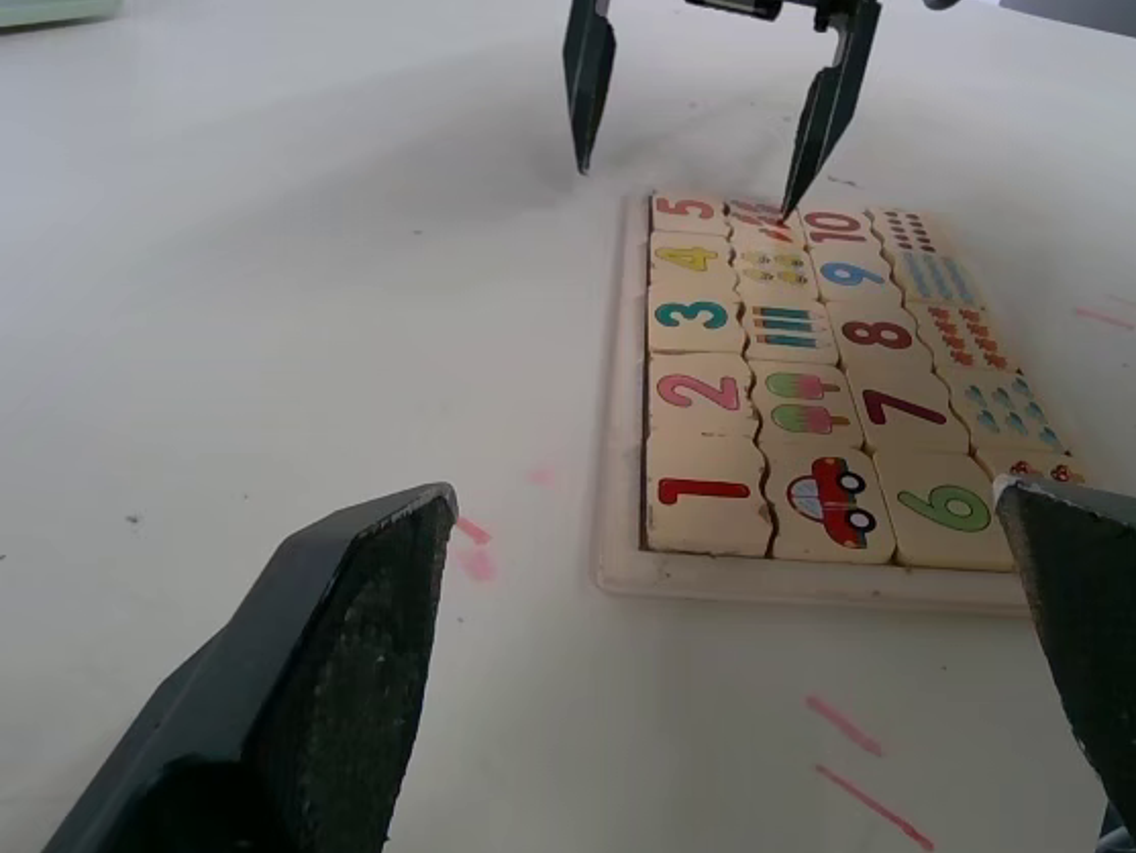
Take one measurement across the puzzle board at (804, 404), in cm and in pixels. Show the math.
True size ≈ 12.4 cm
Endpoints: (611, 389), (1063, 426)
Size in pixels = √((1063 - 611)² + (426 - 389)²) = 454 px
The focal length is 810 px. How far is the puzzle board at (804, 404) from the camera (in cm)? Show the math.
Depth = focal length · true size / size in pixels = 810 · 12.4 / 454 = 22.1 cm
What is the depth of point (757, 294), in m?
0.257
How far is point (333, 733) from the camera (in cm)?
6.7
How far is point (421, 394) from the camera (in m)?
0.208
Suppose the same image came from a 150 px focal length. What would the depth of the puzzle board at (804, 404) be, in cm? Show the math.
Depth = focal length · true size / size in pixels = 150 · 12.4 / 454 = 4.1 cm
